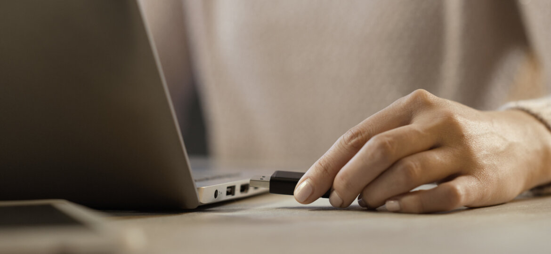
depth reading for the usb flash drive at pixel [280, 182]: 13 in
